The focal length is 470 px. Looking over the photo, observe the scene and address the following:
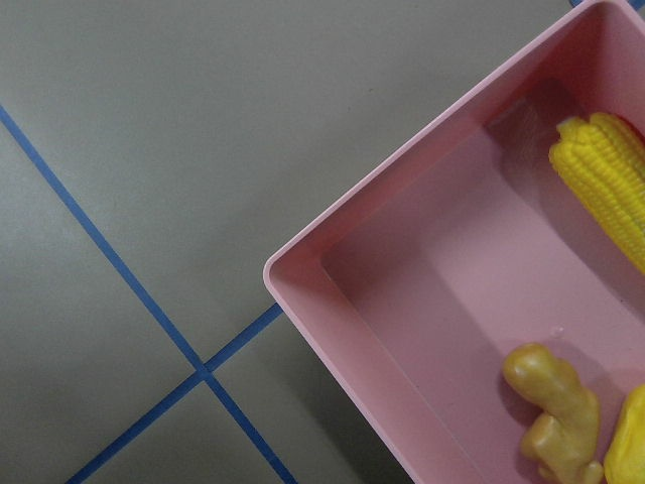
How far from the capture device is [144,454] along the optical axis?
422 mm

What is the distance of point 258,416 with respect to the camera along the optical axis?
39.7 centimetres

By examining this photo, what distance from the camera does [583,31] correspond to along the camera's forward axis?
26.0 centimetres

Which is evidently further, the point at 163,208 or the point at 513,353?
the point at 163,208

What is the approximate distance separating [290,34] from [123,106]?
0.157 m

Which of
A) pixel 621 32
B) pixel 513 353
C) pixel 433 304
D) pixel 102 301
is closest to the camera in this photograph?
pixel 621 32

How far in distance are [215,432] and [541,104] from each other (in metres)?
0.369

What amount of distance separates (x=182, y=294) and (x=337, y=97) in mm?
209

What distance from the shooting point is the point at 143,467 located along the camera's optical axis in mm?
424

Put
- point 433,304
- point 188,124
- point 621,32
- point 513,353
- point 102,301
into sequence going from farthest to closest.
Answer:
point 102,301, point 188,124, point 433,304, point 513,353, point 621,32

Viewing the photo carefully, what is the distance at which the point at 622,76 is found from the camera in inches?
10.58

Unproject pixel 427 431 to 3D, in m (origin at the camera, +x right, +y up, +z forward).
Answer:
(0.073, -0.129, 0.326)

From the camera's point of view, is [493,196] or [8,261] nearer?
[493,196]

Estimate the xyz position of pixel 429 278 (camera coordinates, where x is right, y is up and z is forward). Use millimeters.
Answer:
(81, -26, 355)

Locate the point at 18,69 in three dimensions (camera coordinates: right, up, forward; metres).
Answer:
(-0.276, 0.159, 0.423)

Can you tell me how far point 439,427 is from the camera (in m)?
0.353

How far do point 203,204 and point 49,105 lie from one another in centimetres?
17.2

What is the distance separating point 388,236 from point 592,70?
0.557ft

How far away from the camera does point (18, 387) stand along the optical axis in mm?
446

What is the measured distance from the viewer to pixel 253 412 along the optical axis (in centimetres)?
39.8

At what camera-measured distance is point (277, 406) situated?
15.49 inches

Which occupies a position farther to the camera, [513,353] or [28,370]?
[28,370]

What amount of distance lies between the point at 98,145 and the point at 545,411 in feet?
1.364
